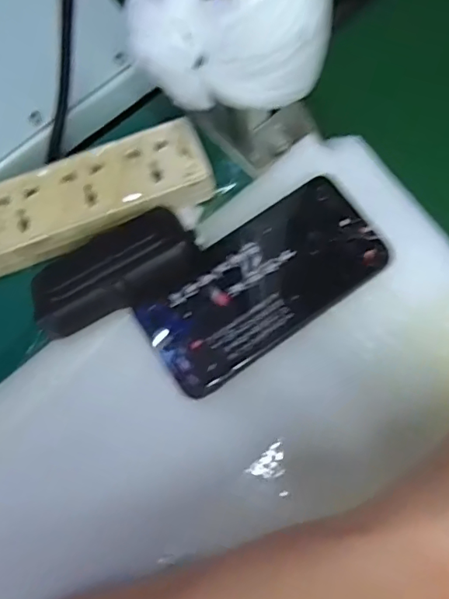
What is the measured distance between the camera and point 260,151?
354mm

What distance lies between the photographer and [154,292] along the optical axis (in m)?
0.33

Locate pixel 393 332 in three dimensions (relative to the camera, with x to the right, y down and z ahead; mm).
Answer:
(103, 20, 321)

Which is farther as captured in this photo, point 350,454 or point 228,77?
point 350,454

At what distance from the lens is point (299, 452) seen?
1.049 ft

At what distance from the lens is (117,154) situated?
355 millimetres

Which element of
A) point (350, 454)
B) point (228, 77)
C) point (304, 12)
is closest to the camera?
point (304, 12)

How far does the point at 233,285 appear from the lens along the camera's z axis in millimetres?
329

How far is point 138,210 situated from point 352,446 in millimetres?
198

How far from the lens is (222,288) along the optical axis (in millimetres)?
329

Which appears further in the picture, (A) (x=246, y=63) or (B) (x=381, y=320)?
(B) (x=381, y=320)

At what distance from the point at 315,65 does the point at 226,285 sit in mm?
136

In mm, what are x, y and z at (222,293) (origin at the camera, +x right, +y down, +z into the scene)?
(-1, -4, 328)

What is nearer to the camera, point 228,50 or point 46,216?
point 228,50

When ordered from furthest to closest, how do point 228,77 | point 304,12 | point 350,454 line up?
point 350,454 > point 228,77 > point 304,12

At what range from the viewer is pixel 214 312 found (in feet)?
1.07

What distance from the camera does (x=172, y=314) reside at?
329 millimetres

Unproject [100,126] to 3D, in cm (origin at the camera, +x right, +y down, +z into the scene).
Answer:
(-9.1, -12.7, 39.0)

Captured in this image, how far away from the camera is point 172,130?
0.35 m

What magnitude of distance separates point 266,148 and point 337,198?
0.195ft

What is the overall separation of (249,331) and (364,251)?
88 mm

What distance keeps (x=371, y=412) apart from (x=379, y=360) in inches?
1.24

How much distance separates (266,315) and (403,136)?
0.63 meters
